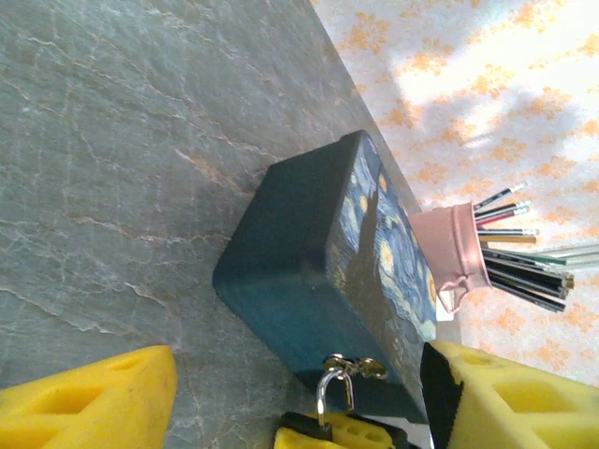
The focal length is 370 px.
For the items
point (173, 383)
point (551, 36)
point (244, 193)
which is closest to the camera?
point (173, 383)

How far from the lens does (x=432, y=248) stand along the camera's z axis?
0.369m

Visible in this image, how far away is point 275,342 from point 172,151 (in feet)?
0.416

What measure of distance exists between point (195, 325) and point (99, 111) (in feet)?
0.367

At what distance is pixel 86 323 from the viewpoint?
0.470ft

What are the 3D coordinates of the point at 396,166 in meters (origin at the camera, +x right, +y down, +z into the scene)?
(0.167, -0.096, 0.606)

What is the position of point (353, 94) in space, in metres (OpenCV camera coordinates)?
(0.078, -0.173, 0.488)

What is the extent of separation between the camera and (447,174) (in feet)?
2.174

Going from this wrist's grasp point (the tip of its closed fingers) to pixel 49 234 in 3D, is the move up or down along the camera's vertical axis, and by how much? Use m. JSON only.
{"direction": "up", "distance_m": 0.031}

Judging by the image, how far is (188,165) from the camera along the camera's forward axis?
207 mm

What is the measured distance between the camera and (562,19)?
0.435 meters

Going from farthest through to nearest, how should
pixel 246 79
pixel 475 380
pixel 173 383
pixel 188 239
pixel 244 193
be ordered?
1. pixel 246 79
2. pixel 244 193
3. pixel 188 239
4. pixel 173 383
5. pixel 475 380

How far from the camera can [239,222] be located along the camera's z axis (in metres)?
0.233

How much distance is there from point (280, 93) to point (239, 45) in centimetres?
5.4

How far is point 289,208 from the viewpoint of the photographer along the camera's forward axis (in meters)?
0.211

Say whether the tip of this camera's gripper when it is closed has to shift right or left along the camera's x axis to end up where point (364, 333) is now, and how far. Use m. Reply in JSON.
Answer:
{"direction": "right", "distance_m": 0.034}

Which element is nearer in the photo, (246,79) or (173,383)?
(173,383)

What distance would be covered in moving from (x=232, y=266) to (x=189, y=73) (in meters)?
0.121

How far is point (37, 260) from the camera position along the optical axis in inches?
5.24

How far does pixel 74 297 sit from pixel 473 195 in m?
0.706

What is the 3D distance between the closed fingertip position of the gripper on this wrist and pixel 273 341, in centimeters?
13.5

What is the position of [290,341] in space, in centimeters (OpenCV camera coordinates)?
(-0.3, 6.8, 21.6)

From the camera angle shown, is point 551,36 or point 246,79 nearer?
point 246,79

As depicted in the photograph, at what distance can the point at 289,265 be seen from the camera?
173mm

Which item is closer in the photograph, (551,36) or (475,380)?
(475,380)

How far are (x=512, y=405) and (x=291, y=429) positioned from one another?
17.6 cm

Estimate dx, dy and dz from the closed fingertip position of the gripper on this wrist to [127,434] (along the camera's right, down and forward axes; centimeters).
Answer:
(-3.4, 0.6, -2.2)
